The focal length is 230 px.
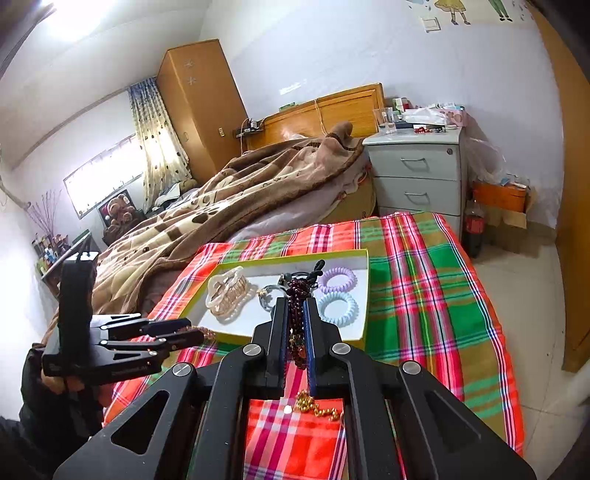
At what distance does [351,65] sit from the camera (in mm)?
1040

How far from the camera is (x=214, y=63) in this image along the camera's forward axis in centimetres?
160.6

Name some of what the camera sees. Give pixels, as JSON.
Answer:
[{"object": "gold chain", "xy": [313, 404]}, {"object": "dark beaded bracelet", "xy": [295, 295]}]

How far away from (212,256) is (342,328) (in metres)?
0.373

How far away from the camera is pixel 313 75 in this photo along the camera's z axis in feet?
4.166

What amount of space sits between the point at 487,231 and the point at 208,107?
2339 millimetres

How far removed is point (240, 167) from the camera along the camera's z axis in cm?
147.3

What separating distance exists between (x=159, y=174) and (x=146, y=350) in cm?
269.4

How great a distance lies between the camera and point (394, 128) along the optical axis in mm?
762

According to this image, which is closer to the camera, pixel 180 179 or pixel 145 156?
pixel 145 156

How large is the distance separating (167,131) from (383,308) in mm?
2826

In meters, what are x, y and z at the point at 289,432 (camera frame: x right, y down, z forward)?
(-0.004, 0.178, 0.166)

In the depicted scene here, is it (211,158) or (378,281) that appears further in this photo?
(211,158)

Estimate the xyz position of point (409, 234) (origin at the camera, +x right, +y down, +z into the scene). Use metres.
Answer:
(0.199, -0.023, 0.356)

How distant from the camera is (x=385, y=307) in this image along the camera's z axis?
259 mm

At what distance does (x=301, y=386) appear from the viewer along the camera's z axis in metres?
0.208

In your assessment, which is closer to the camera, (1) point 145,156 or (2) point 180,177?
(1) point 145,156

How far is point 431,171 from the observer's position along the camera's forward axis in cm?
70.1
